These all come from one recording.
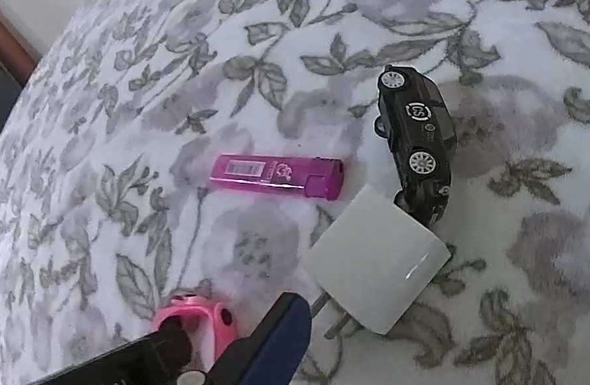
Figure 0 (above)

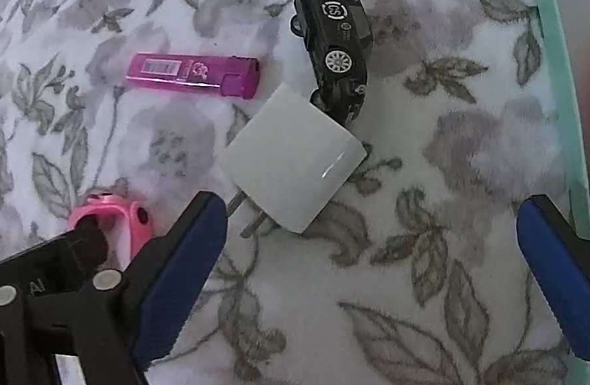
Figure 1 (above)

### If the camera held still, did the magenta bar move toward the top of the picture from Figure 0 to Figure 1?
yes

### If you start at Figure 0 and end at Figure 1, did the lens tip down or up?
down

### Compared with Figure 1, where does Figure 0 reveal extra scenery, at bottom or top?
top

